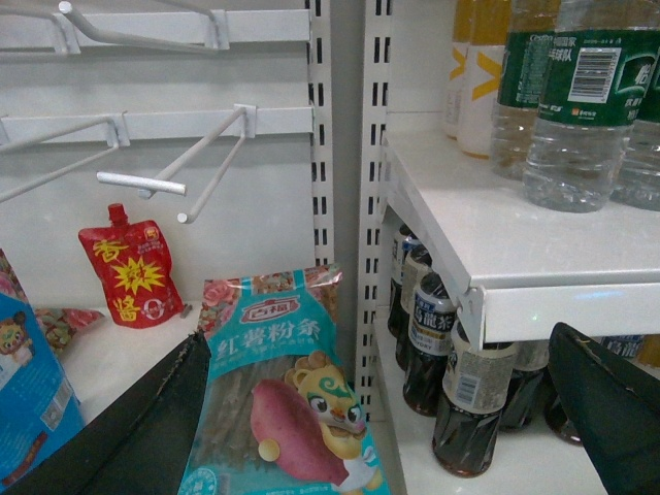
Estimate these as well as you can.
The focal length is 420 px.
fingertip move to the teal snack bag:
Left 6.1 cm; down 24.7 cm; forward 19.2 cm.
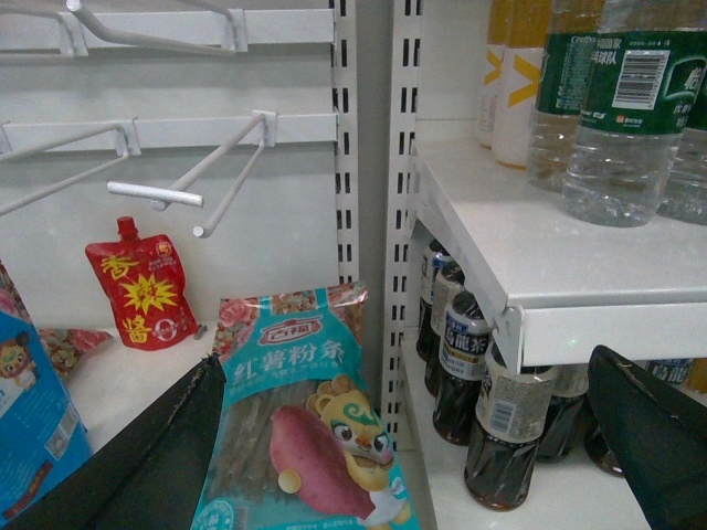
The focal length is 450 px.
fingertip move to the teal snack packet:
Left 5.6 cm; down 24.8 cm; forward 20.7 cm.
